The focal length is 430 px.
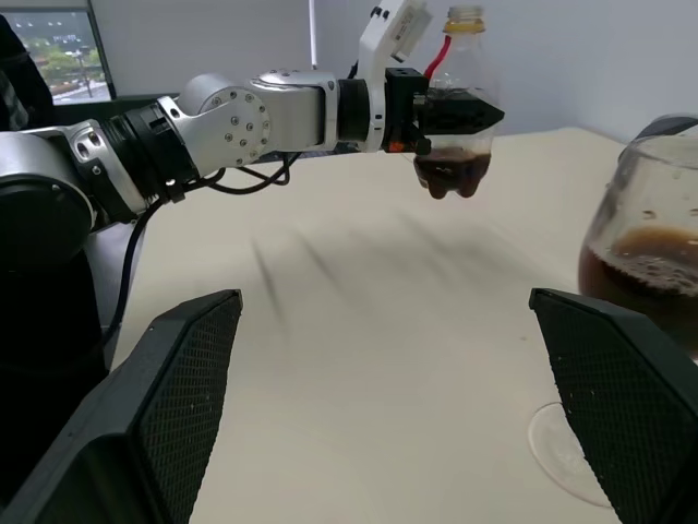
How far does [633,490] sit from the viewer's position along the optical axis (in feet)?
0.223

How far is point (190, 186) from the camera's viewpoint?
12.05 inches

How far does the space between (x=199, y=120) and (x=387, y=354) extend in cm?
21.0

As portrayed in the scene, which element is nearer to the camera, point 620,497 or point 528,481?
point 620,497

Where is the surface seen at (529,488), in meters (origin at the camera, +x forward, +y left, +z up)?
(0.236, -0.102, -0.124)

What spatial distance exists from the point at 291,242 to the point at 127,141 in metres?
0.204

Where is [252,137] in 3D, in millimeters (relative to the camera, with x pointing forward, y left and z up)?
(300, 65, 88)

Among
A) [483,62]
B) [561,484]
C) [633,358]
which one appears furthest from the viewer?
[483,62]

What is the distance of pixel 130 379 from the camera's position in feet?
0.206

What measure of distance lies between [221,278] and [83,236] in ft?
0.494

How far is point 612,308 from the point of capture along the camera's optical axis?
0.080m

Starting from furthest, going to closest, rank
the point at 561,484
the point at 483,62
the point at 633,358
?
the point at 483,62 → the point at 561,484 → the point at 633,358

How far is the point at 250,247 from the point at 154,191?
0.162 meters

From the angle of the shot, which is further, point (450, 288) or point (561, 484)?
point (450, 288)

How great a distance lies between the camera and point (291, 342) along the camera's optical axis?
1.098 feet

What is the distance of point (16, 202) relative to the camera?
0.231m

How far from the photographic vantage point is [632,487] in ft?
0.224

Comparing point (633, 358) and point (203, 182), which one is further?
point (203, 182)

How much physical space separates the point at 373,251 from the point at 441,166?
0.115m

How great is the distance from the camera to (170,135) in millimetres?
280

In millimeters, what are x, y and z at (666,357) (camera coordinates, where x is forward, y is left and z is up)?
(66, -50, -15)

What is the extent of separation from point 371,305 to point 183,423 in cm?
30.4

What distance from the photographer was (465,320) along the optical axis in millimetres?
351
